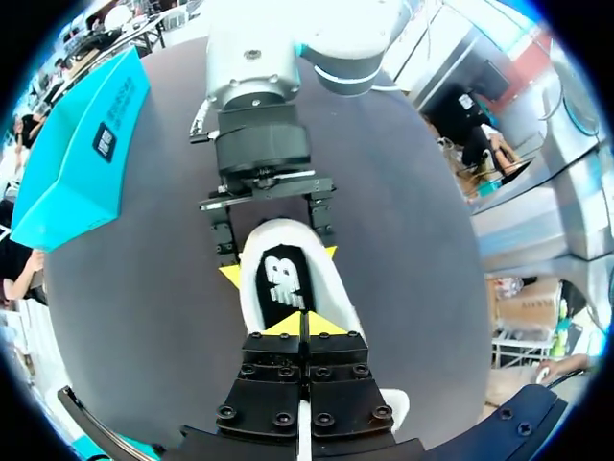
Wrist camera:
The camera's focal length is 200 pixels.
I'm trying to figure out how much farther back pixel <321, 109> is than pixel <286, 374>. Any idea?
Roughly 25.8cm.
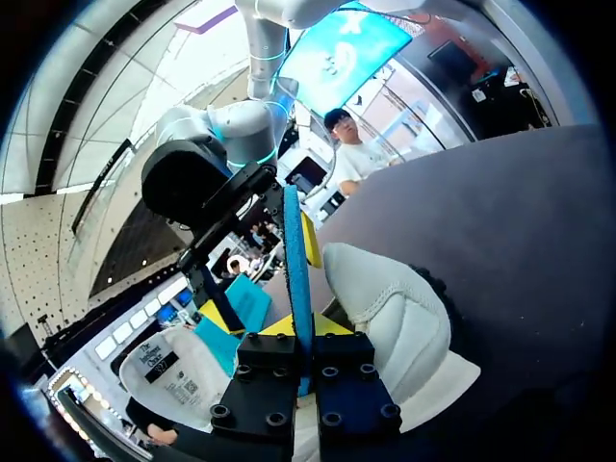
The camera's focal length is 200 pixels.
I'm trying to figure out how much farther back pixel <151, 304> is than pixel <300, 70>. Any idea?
Roughly 381.1cm.
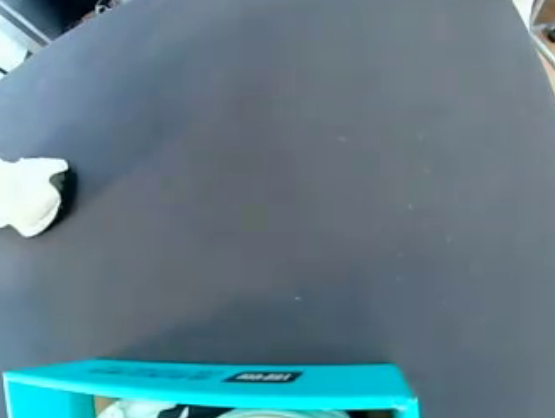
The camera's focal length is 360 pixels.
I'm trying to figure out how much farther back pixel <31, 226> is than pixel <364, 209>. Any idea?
Roughly 9.4cm.
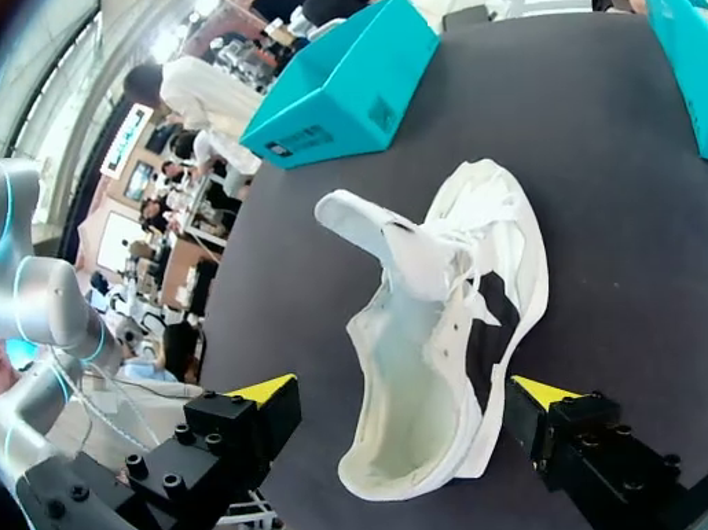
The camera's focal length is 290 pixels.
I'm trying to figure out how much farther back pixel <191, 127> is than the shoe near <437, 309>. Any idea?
Roughly 99.7cm.
